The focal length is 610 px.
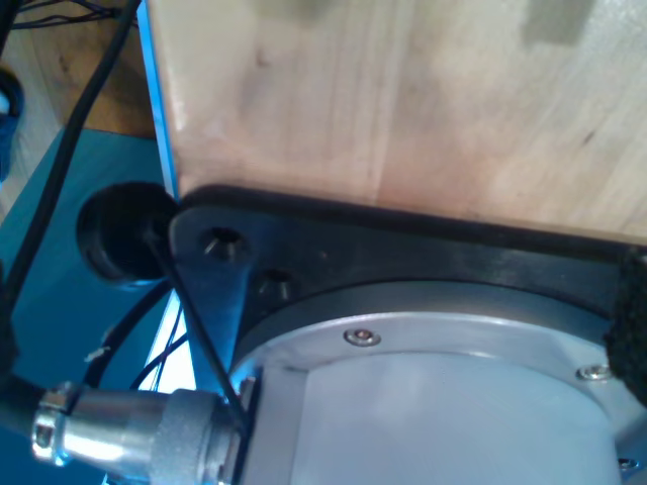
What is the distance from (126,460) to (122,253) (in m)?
0.05

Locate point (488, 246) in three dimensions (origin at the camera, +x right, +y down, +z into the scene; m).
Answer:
(0.034, 0.000, 0.124)

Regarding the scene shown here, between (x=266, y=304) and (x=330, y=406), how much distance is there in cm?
2.8

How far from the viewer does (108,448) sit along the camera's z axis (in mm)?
147

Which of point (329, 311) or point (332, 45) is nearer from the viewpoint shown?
point (332, 45)

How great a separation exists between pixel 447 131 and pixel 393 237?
0.082ft

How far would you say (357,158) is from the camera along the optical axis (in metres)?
0.12

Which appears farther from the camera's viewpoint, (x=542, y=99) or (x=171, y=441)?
(x=171, y=441)

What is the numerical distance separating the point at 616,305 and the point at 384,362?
0.05 metres

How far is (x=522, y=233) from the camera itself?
0.12m

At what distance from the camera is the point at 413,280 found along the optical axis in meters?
0.13

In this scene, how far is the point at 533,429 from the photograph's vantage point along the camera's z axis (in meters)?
0.13

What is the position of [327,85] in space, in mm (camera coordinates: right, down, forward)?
(1, -28, 106)

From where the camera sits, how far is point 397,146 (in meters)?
0.11

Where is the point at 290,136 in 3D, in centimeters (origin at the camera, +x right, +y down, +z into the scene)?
(-0.6, -2.1, 11.5)

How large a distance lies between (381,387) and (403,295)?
21 mm

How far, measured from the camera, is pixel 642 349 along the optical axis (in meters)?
0.12

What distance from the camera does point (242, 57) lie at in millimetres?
104

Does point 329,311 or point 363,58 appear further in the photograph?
point 329,311

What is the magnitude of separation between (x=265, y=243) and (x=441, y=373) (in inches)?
1.88

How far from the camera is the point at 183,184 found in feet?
0.42
